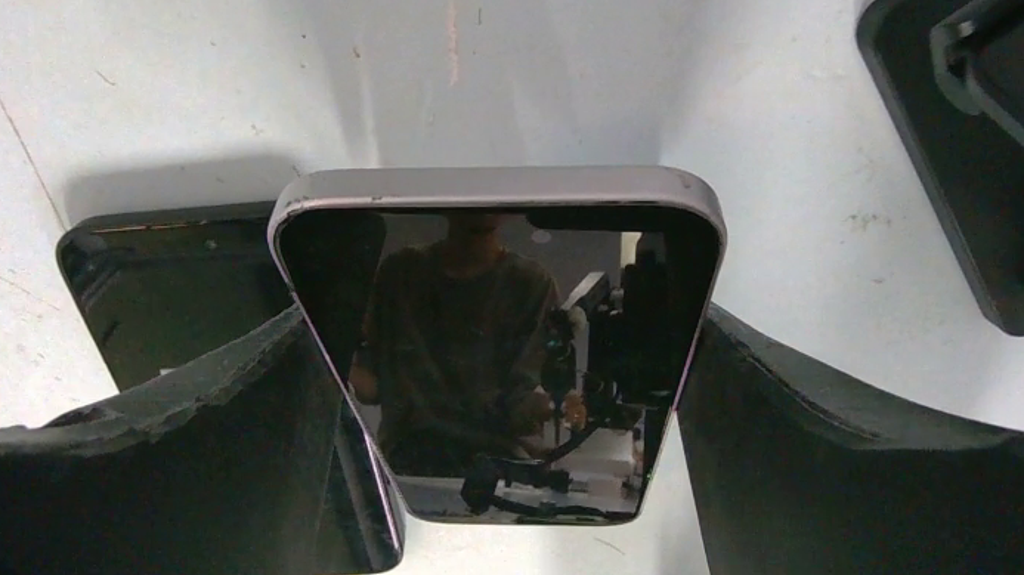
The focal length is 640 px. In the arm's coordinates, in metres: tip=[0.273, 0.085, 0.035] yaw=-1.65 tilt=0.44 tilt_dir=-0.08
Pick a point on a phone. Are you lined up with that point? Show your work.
Phone: pixel (498, 340)
Where the gripper would land: (506, 299)
Gap right in the picture: about -0.002 m
Gap up in the picture: about 0.010 m, ignoring height (the point only appears below the landing spot because of the viewpoint)
Picture right, in the arm's axes = (cos(yaw), sin(yaw)) = (cos(-1.65), sin(-1.65)) = (-0.079, -0.997)
Picture up, in the arm's axes = (-sin(yaw), cos(yaw)) = (0.997, -0.079)
Move = gap right * picture right + gap up * picture up = -0.002 * (-0.079, -0.997) + 0.010 * (0.997, -0.079) = (0.010, 0.001) m
Goal = tip + move = (0.273, 0.085) + (0.010, 0.001) = (0.283, 0.086) m
Distance to move = sqrt(0.010^2 + 0.001^2) = 0.010 m
Lined up (within 0.02 m)? 0.010 < 0.02, so yes
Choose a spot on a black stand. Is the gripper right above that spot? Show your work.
Black stand: pixel (1023, 118)
Where the gripper would land: (506, 299)
Gap right in the picture: about 0.090 m
Gap up in the picture: about 0.049 m
Picture right, in the arm's axes = (cos(yaw), sin(yaw)) = (cos(-1.65), sin(-1.65)) = (-0.079, -0.997)
Picture up, in the arm's axes = (-sin(yaw), cos(yaw)) = (0.997, -0.079)
Move = gap right * picture right + gap up * picture up = 0.090 * (-0.079, -0.997) + 0.049 * (0.997, -0.079) = (0.042, -0.094) m
Goal = tip + move = (0.273, 0.085) + (0.042, -0.094) = (0.315, -0.009) m
Distance to move = sqrt(0.042^2 + (-0.094)^2) = 0.103 m
Lined up (within 0.02 m)? 0.103 >= 0.02, so no
